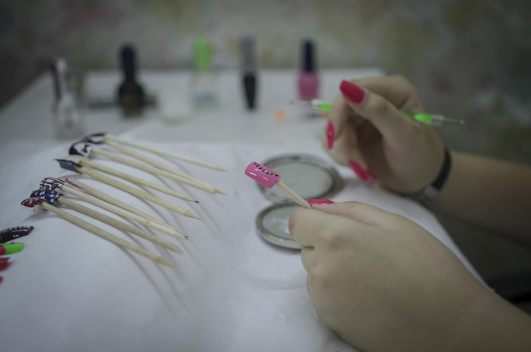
Am I right that the round metal compact seen at (303, 185) is wider than 20cm? Return a boolean.

False

Am I right that the nail polish bottle seen at (68, 101) is wider than 6cm? Return a boolean.

False

Work out how long the nail polish bottle seen at (68, 101) is. No need to be exact.

About 7cm.

How long is the green handled nail art tool seen at (412, 116), measured along its longest visible side? No need to be exact.

13cm end to end.

